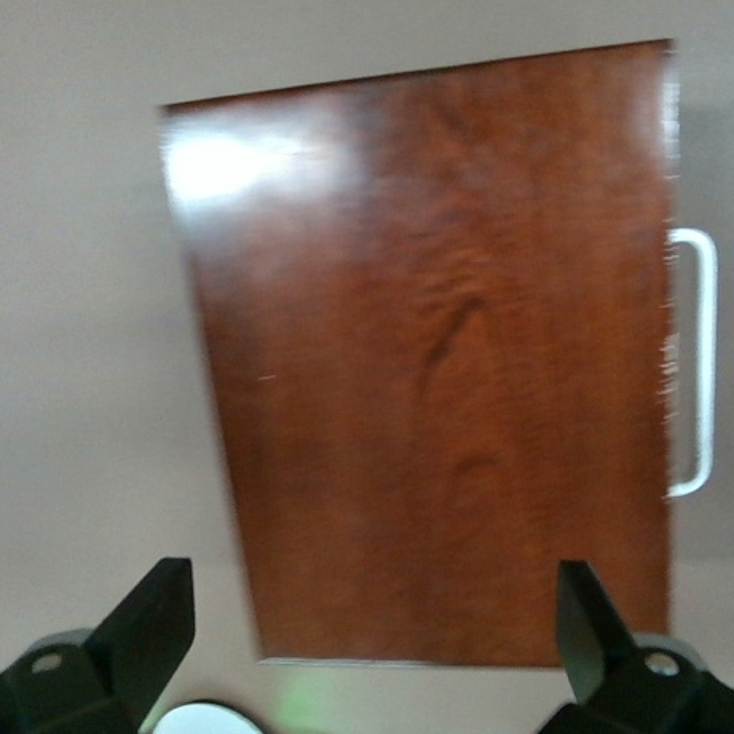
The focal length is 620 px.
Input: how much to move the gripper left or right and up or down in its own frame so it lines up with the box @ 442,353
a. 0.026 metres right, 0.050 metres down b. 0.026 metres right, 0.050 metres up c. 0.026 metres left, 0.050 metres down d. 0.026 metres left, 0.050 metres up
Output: b. 0.026 metres right, 0.050 metres up
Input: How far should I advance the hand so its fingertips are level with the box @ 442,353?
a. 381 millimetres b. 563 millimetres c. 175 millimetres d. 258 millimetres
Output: c. 175 millimetres
